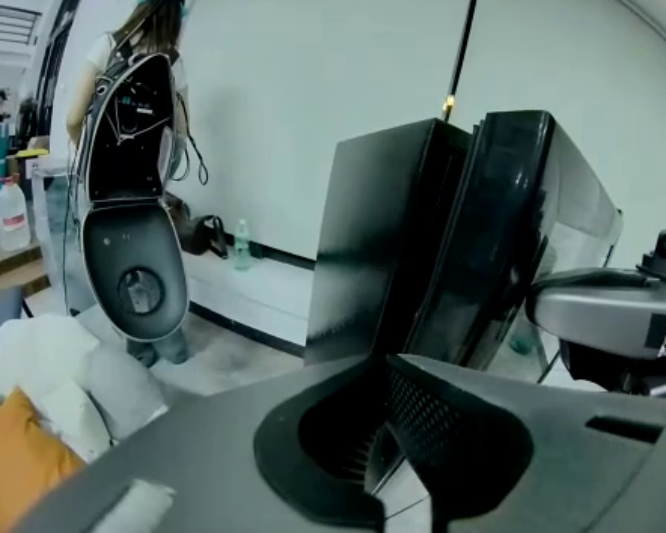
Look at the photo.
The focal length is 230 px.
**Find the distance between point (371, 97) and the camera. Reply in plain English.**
Point (371, 97) sits about 0.846 metres away.

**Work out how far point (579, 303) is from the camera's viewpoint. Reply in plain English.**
Approximately 0.070 metres.

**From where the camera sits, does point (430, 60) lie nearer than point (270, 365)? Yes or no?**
Yes

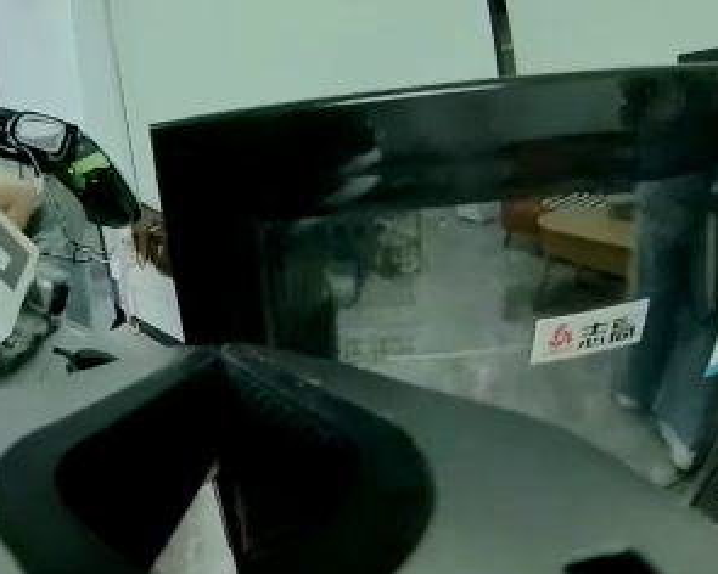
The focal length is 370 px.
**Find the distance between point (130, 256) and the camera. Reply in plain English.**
Point (130, 256) sits about 1.578 metres away.

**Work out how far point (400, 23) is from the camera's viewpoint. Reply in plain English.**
Approximately 0.843 metres.

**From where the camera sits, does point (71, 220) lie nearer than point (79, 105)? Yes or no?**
Yes

